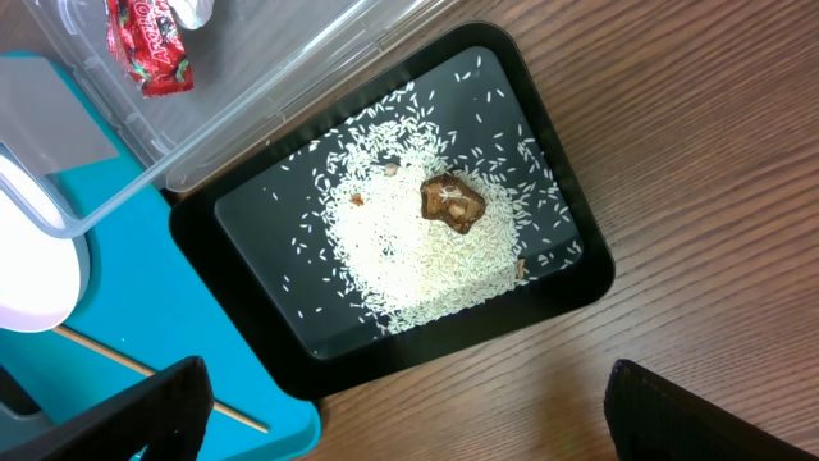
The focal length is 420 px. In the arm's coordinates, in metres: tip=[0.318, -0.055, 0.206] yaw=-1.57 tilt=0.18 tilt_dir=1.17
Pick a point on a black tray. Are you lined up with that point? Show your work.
Black tray: pixel (311, 377)
Going straight down, the gripper lands at: (456, 177)
Gap right in the image: about -0.116 m
Gap up in the image: about -0.179 m
Image right, in the arm's axes = (cos(yaw), sin(yaw)) = (cos(-1.57), sin(-1.57)) = (0.001, -1.000)
Image up, in the arm's axes = (-sin(yaw), cos(yaw)) = (1.000, 0.001)
Move = gap right * image right + gap up * image up = -0.116 * (0.001, -1.000) + (-0.179) * (1.000, 0.001) = (-0.179, 0.116) m
New position = tip + move = (0.318, -0.055) + (-0.179, 0.116) = (0.139, 0.061) m
Length of the move = sqrt((-0.179)^2 + 0.116^2) = 0.213 m
Lined up (within 0.02 m)? 0.213 >= 0.02, so no
